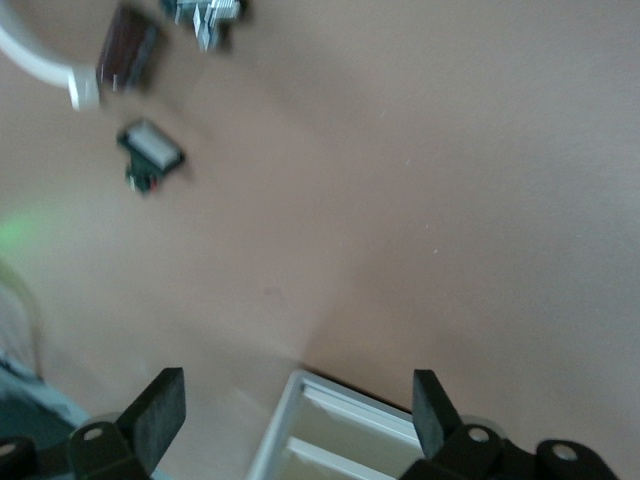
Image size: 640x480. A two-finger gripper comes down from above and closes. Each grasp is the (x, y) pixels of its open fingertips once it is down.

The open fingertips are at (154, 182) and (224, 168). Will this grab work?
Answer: No

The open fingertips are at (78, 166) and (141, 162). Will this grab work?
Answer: No

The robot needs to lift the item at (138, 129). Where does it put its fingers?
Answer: [[123, 124], [183, 179]]

